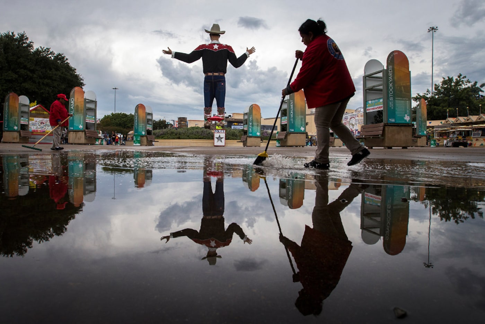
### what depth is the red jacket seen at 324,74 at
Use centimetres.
383.2cm

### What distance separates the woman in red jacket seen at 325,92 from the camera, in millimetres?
3841mm

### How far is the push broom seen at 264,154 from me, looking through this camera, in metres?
4.396m

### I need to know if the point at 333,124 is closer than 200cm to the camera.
No

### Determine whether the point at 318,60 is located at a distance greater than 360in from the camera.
No

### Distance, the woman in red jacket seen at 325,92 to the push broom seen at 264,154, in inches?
40.9in

